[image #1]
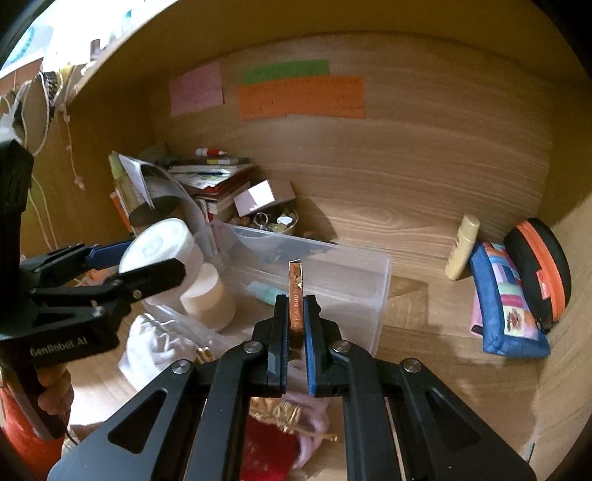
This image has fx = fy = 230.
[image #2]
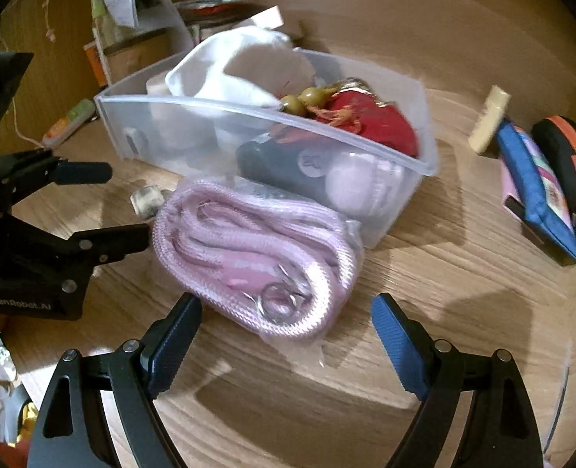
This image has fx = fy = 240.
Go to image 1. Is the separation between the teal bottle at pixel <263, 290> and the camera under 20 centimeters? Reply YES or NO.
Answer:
NO
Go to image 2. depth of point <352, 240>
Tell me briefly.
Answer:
The distance from the camera to point <352, 240> is 11.7 centimeters.
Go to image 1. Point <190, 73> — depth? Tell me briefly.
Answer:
Point <190, 73> sits 31.1 centimeters from the camera.
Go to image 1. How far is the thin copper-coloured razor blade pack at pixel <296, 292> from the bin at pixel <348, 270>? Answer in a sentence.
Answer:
Measured point to point, the thin copper-coloured razor blade pack at pixel <296, 292> and the bin at pixel <348, 270> are 17.4 centimeters apart.
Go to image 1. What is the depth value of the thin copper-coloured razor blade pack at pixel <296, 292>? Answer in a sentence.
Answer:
The camera depth at the thin copper-coloured razor blade pack at pixel <296, 292> is 11.2 centimeters.
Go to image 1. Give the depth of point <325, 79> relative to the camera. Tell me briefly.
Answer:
The distance between the lens and point <325, 79> is 25.5 centimeters.
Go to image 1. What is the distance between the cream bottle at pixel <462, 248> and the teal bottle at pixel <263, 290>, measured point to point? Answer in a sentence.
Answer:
The 3D distance between the cream bottle at pixel <462, 248> and the teal bottle at pixel <263, 290> comes to 28.3 centimeters.
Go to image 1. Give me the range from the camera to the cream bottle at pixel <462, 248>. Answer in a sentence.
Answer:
The photo places the cream bottle at pixel <462, 248> at a depth of 25.3 centimeters.
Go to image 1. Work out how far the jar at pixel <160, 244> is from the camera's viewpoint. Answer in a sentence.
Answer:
From the lens, the jar at pixel <160, 244> is about 14.2 centimeters away.
